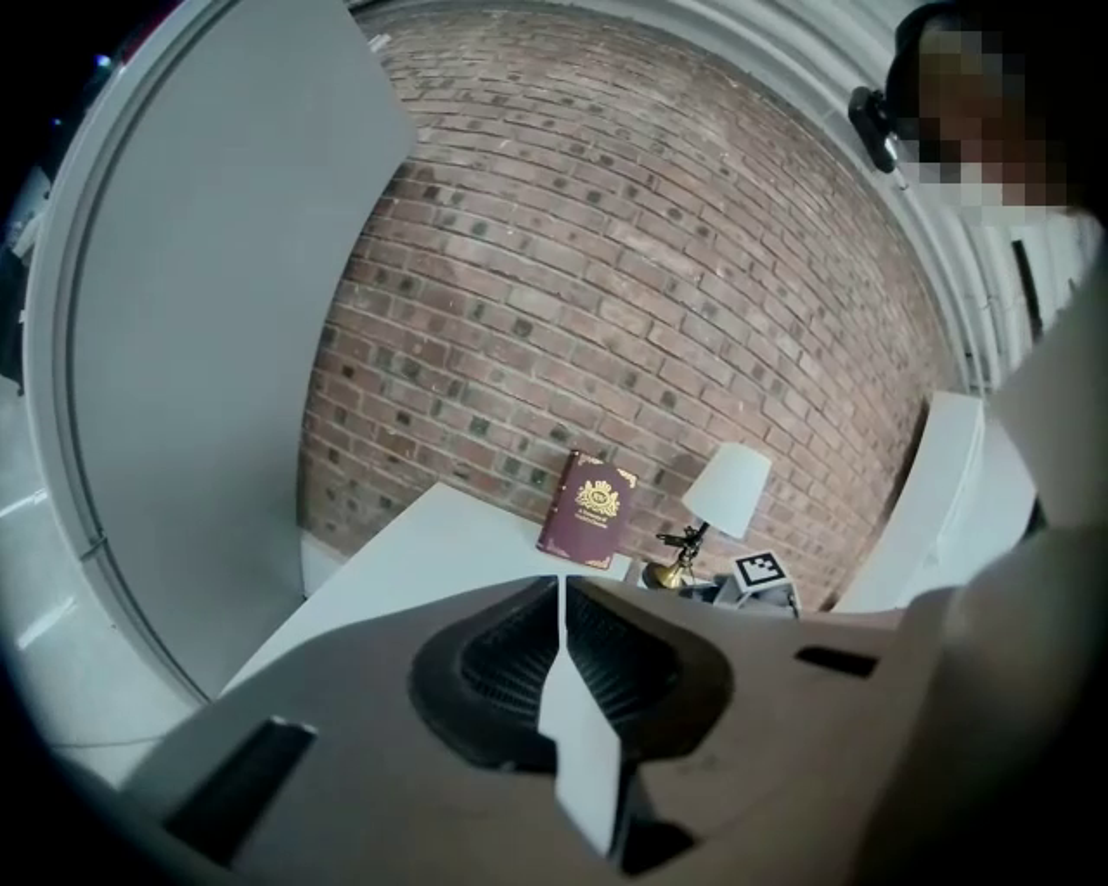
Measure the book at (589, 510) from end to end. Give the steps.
Actual size: about 21.5 cm
Edges: (571, 559), (607, 464)
Size in the image = sqrt((607 - 571)^2 + (559 - 464)^2) = 102 px
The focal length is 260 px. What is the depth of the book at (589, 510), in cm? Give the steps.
Distance = focal length * actual size / size in the image = 260 * 21.5 / 102 = 54.8 cm
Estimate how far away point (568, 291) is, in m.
0.51
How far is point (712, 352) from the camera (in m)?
0.54
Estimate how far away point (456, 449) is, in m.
0.58
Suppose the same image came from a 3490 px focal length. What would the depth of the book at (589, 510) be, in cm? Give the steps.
Distance = focal length * actual size / size in the image = 3490 * 21.5 / 102 = 735.6 cm
